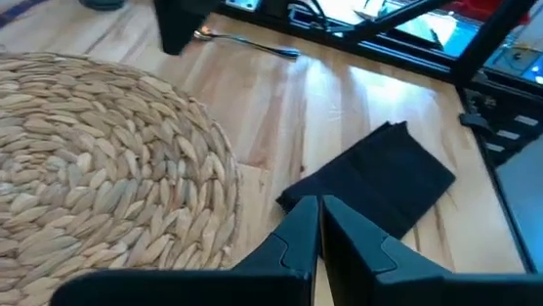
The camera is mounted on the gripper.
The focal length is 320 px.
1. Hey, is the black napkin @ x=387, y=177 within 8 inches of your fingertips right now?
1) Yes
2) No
2
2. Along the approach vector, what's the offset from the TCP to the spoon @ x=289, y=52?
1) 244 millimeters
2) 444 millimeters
2
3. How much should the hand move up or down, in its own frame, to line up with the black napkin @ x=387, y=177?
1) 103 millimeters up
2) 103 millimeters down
2
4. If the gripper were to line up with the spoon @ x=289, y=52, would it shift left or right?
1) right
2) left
2
